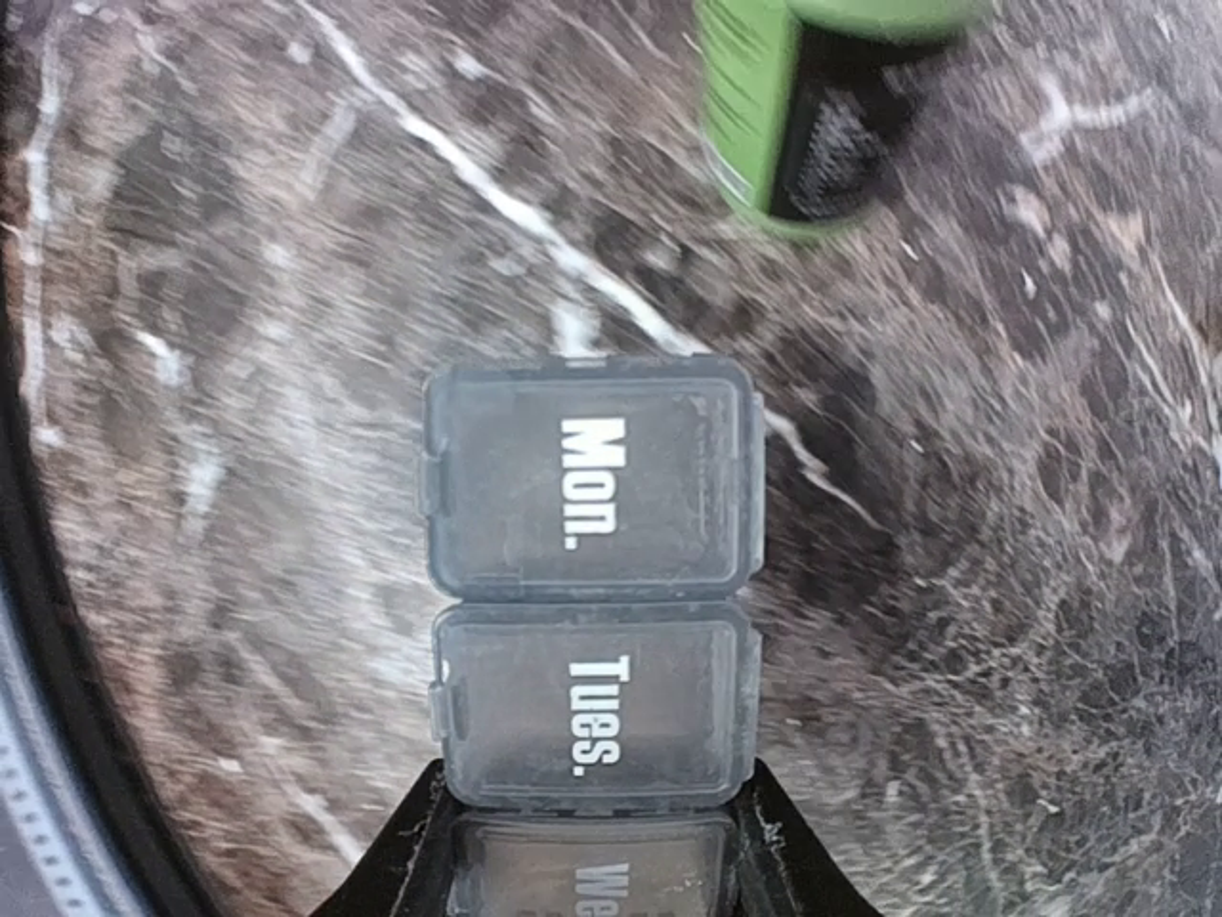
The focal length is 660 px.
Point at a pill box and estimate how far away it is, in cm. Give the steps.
Pixel: (587, 482)
Edge pixels: (424, 488), (762, 475)
Span in pixels = sqrt((762 - 424)**2 + (488 - 475)**2) = 338 px
Physical span ~ 3.9 cm
Distance from the camera = focal length * physical span / span in pixels = 660 * 3.9 / 338 = 7.6 cm
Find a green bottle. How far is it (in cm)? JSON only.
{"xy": [816, 85], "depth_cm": 8.9}
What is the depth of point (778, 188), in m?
0.128
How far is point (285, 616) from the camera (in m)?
0.170
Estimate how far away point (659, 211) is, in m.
0.160
